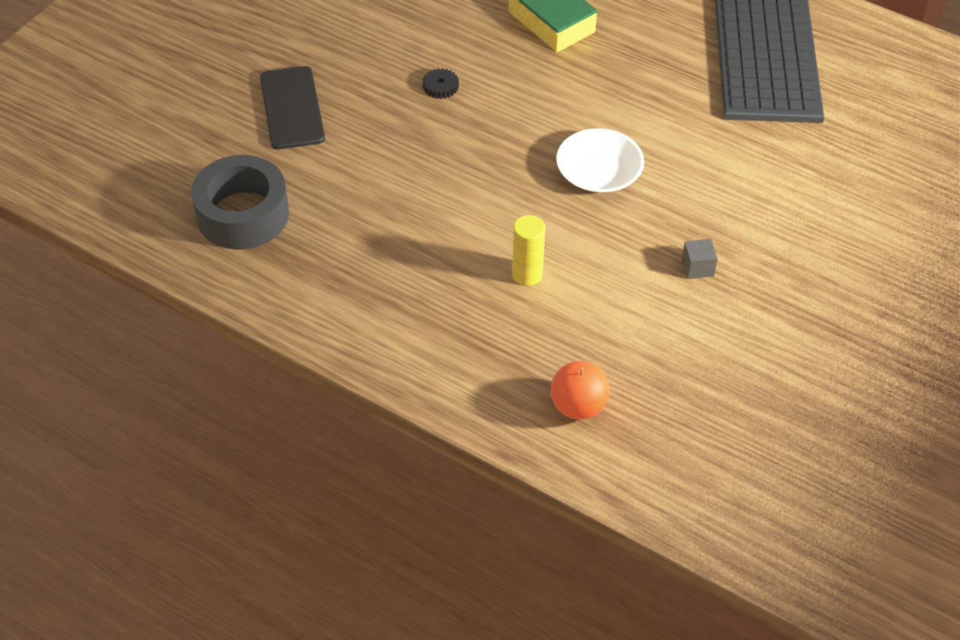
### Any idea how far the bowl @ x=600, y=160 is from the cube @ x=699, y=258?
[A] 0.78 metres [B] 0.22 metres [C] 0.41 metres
B

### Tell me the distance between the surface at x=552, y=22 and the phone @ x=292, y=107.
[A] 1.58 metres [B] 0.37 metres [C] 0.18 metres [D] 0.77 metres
B

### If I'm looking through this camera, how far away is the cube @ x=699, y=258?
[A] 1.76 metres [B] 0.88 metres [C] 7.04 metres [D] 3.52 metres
A

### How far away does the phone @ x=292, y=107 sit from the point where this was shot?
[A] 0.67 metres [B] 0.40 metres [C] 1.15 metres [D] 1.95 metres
D

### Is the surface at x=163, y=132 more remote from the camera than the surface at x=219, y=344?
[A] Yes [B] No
B

